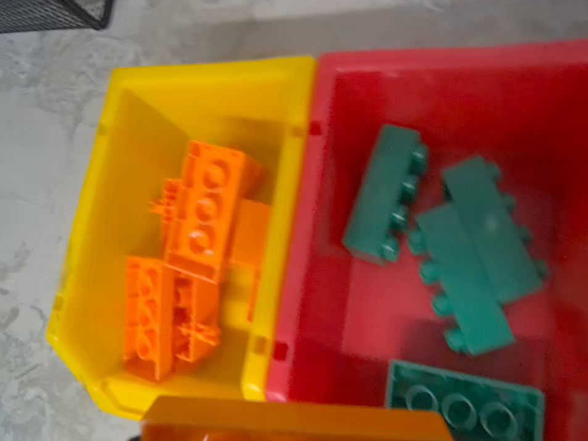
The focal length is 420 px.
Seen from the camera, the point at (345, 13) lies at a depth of 29 centimetres.
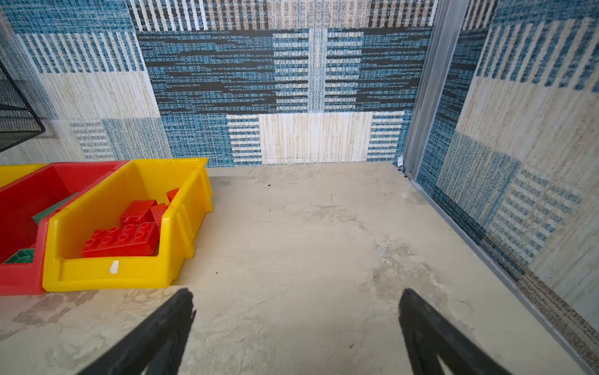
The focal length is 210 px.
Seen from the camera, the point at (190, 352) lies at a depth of 19 centimetres.
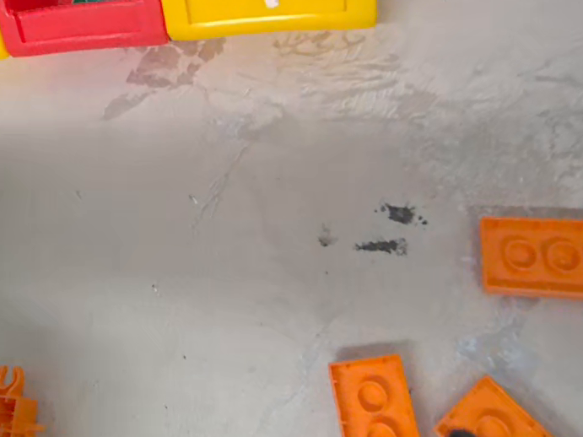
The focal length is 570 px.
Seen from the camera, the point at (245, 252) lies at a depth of 32 centimetres.
